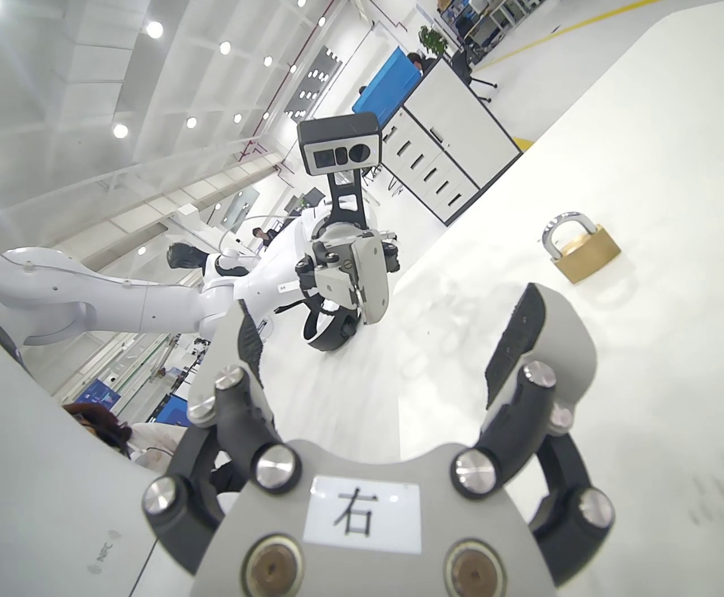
Question: which one closer to camera, the point at <570, 375> or the point at <486, 17>?
Answer: The point at <570, 375>

Question: Say the depth of the point at <606, 158>. Roughly is fine. Don't use digits.
Answer: Twenty-seven centimetres

Question: I'm checking: the point at <115, 72> further than 170 centimetres from the camera?
Answer: Yes

Question: So is the point at <377, 385> further from the camera than 30 centimetres, would you say?
Answer: Yes

Question: Is it the case that the point at <583, 159> is closer to the camera than the point at <445, 83>?
Answer: Yes

Question: How far are the point at <377, 385> and the point at <445, 83> from each other? Roughly is fine. Don't use digits.
Answer: Two hundred one centimetres

